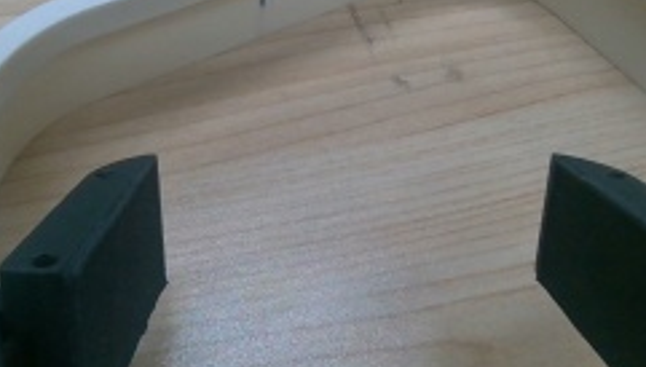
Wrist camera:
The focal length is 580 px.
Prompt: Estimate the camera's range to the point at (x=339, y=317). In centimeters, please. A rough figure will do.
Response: ~12 centimeters

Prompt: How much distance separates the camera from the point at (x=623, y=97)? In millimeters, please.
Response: ~170 millimeters

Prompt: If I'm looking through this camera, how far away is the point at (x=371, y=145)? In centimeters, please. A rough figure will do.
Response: ~15 centimeters

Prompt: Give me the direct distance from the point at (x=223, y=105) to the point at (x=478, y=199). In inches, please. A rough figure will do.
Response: ~3 inches

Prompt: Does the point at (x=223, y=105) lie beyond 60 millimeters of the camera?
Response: yes

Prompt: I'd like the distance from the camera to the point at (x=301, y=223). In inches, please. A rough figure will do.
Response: ~5 inches

